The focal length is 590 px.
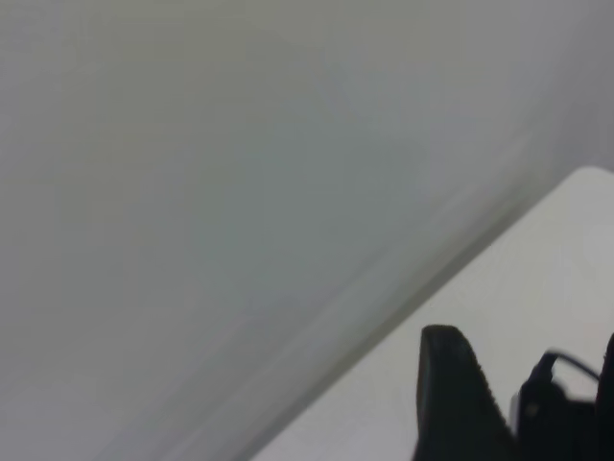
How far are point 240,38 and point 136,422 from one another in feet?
1.219

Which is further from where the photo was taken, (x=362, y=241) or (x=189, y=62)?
(x=362, y=241)

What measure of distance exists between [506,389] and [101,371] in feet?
1.395

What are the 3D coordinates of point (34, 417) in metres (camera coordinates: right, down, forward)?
(-0.225, 0.145, 0.478)

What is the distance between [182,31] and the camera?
380 mm

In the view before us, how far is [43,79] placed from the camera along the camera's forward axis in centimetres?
34.2

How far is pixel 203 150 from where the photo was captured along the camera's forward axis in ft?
1.457

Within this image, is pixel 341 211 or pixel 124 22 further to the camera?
pixel 341 211

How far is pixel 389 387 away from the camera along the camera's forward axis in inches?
26.75

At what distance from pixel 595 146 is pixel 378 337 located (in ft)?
1.557

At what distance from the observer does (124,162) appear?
1.328 feet

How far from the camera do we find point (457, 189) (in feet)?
2.407

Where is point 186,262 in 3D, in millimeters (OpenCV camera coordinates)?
(-107, 22, 500)

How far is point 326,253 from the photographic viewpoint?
0.626 metres

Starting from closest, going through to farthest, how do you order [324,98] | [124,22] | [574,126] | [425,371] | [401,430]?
[425,371], [124,22], [324,98], [401,430], [574,126]

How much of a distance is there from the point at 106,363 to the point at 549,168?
26.49 inches

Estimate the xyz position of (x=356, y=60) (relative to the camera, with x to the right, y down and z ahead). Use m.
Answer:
(0.037, -0.150, 0.499)

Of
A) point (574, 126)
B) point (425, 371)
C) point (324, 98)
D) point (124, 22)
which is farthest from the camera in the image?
point (574, 126)

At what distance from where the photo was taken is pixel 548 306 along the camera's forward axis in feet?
2.361

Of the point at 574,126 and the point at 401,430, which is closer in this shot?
the point at 401,430

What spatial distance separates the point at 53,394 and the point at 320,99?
1.071 ft

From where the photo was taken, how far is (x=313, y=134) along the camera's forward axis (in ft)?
1.689

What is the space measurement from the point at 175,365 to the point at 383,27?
14.15 inches
